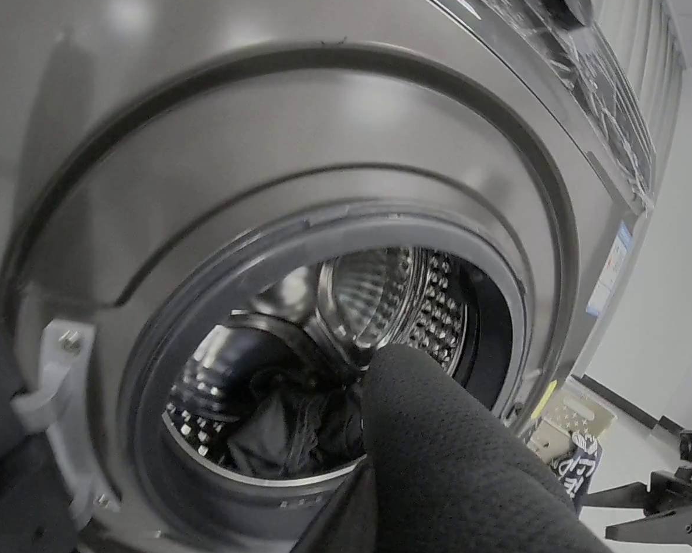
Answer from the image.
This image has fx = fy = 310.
* **depth at the point at 513,351:** 23.9 centimeters
* **farther of the point at 362,326 and the point at 192,128:** The point at 362,326
* **depth at the point at 296,48:** 10.7 centimeters
* **relative depth the point at 651,234 wrt the point at 134,153:** 146.2 centimeters
